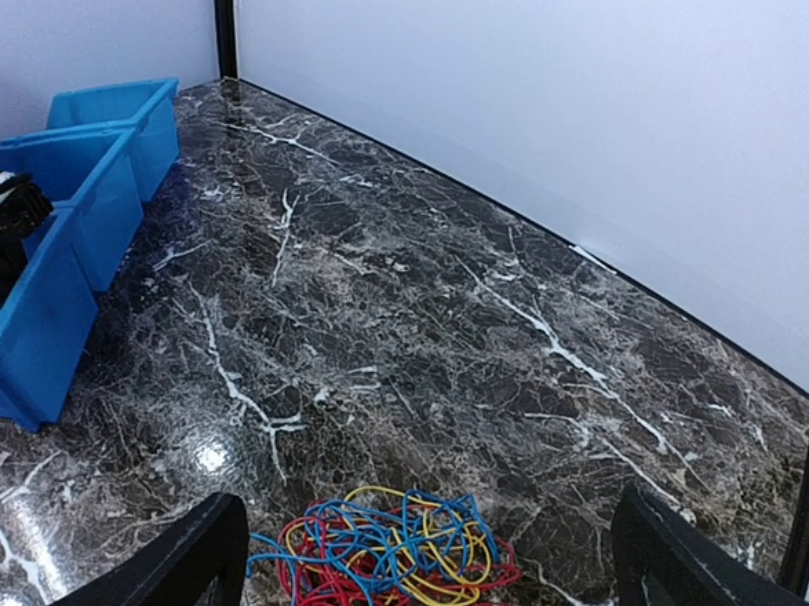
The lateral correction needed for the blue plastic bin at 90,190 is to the left.
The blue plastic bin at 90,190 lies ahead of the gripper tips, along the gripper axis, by 27.7 centimeters.
